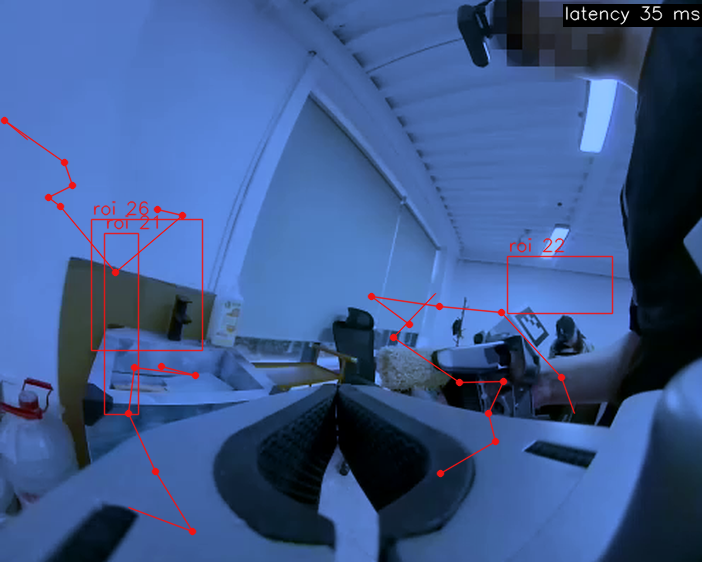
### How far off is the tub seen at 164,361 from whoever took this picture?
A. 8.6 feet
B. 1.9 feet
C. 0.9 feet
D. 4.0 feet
B

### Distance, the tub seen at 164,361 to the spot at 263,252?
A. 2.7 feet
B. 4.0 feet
A

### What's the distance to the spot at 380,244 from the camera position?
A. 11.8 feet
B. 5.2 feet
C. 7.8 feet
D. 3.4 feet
C

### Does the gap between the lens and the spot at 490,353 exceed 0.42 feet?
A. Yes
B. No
A

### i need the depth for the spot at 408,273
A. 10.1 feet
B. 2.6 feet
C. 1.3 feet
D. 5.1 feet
A

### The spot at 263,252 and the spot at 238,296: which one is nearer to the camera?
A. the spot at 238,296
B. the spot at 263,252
A

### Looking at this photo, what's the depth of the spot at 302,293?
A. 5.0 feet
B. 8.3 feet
A

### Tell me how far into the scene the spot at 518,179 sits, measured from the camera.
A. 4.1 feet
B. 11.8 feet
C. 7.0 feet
C

